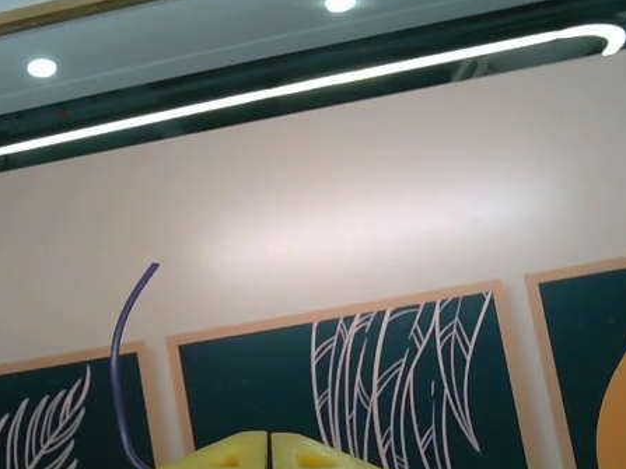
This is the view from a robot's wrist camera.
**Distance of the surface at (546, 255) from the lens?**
54.4 cm

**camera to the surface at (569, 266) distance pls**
54.3 cm

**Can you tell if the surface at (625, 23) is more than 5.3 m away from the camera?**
no

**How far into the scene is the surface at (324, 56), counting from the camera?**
292.4 cm

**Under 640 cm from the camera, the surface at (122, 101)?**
yes

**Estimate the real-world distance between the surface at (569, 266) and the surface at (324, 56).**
257.1 cm

